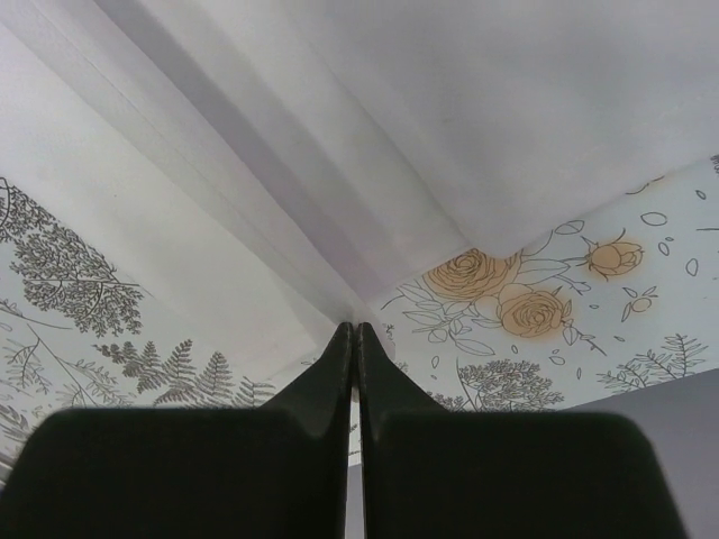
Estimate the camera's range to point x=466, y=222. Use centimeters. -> 16.5
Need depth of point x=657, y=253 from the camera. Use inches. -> 6.6
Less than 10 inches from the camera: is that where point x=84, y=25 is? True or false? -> True.
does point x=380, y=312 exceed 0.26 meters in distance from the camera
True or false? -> False.
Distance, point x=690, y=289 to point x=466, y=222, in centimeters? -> 9.7
